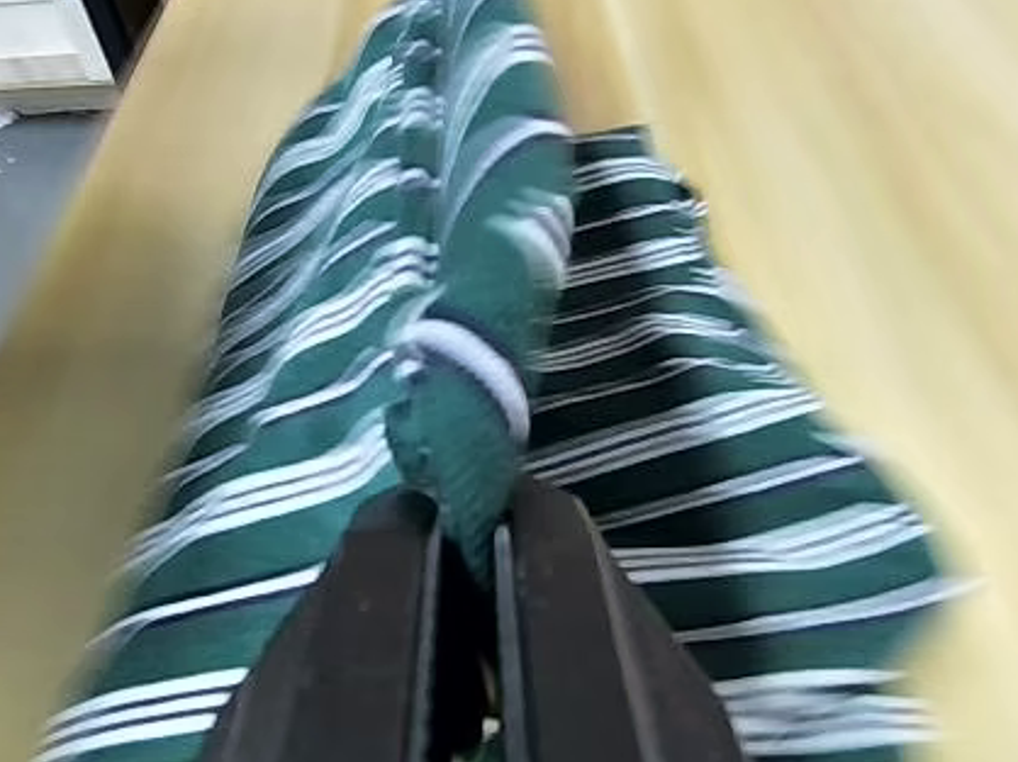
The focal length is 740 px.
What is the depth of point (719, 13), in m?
0.36
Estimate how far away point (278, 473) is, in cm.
18.0
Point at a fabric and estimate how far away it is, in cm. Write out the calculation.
Location: (617, 371)
Opposite edges: (228, 296), (923, 536)
Apparent span = √((923 - 228)² + (536 - 296)²) = 735 px
Actual span ≈ 21.4 cm
Depth = focal length × actual span / apparent span = 740 × 21.4 / 735 = 21.5 cm
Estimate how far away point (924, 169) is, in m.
0.28
